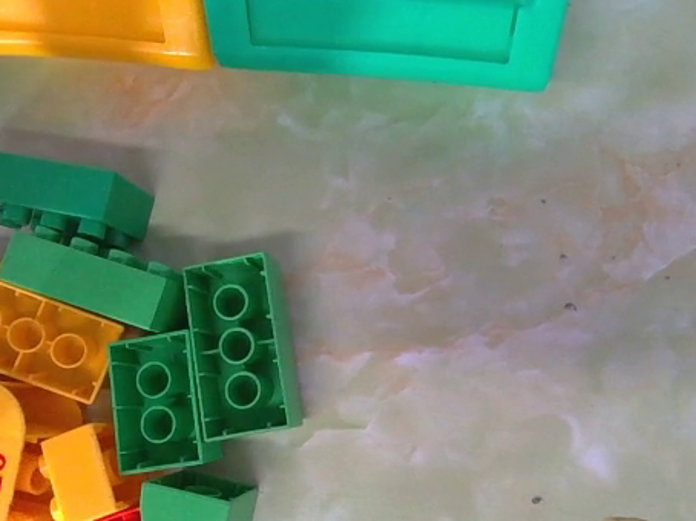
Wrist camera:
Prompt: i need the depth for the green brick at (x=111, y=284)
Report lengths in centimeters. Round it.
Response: 21 cm

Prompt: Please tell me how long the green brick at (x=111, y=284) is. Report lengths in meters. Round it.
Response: 0.07 m

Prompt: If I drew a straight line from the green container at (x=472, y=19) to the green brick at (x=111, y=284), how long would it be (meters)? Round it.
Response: 0.15 m

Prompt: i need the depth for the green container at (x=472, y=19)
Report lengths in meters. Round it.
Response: 0.20 m

